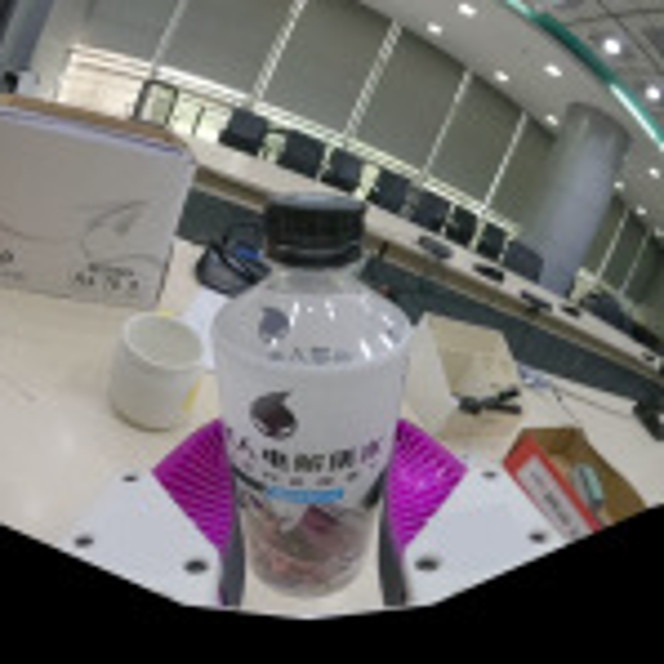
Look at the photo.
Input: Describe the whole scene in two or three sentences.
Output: A clear plastic bottle with a black cap and a white label stands between the purple ribbed fingers of a gripper on a pale table. Around it are a white cup, a large white box on the left and open boxes on the right. Behind is a large meeting room with a row of dark chairs, long tables, window blinds and a round column.
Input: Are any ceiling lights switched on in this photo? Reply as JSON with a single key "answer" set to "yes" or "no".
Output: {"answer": "yes"}
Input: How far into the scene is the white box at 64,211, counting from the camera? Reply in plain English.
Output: From the lens, the white box at 64,211 is about 1.2 feet away.
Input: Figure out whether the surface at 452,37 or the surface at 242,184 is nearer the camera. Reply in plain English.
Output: Weighing the surface at 242,184 against the surface at 452,37 for camera distance, the nearer is the surface at 242,184.
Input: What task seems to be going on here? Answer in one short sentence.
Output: The gripper seems to be grasping a plastic bottle on the table.
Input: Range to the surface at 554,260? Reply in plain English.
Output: The surface at 554,260 has a depth from the camera of 13.4 feet.
